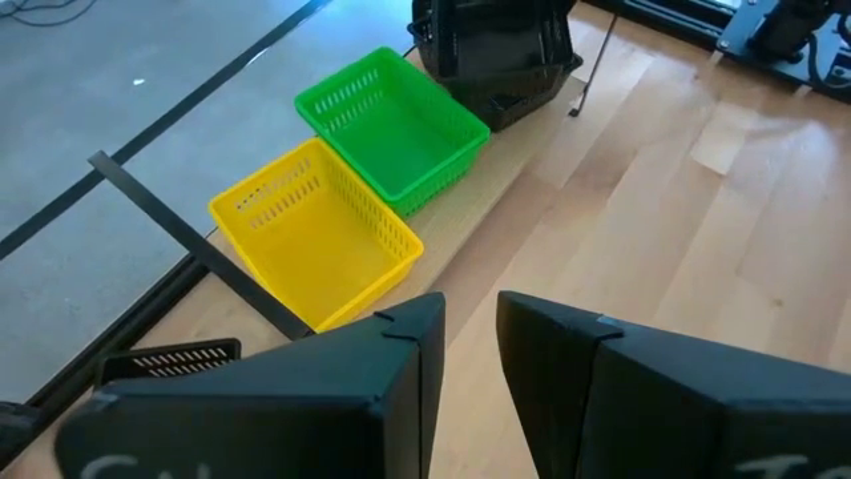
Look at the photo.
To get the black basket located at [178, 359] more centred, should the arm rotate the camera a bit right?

no

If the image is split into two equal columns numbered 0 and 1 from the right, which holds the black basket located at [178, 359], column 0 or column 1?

column 1

